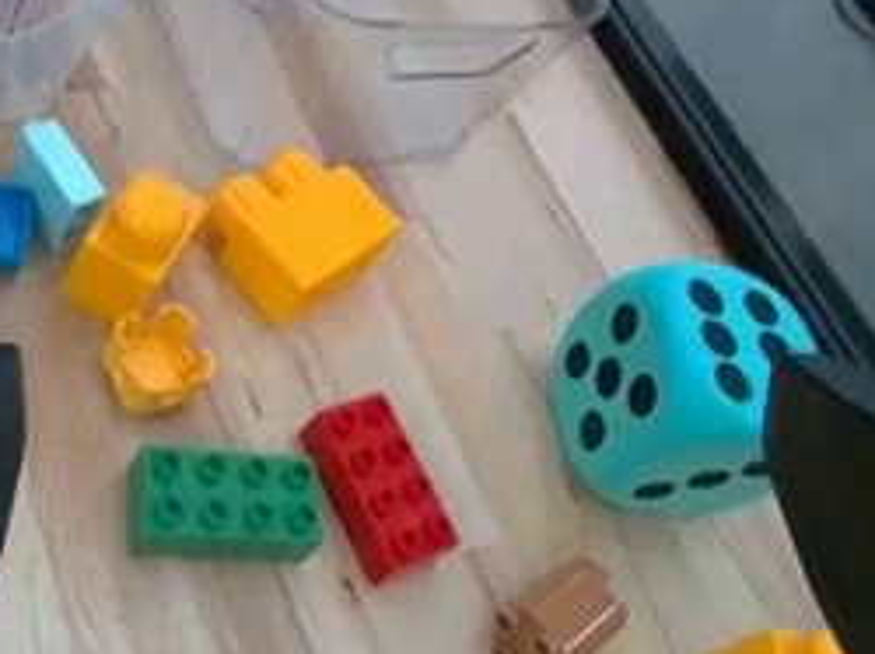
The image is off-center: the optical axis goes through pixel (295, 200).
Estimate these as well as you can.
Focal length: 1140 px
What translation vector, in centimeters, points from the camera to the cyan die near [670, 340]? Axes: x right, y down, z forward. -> (14.7, 5.4, 44.2)
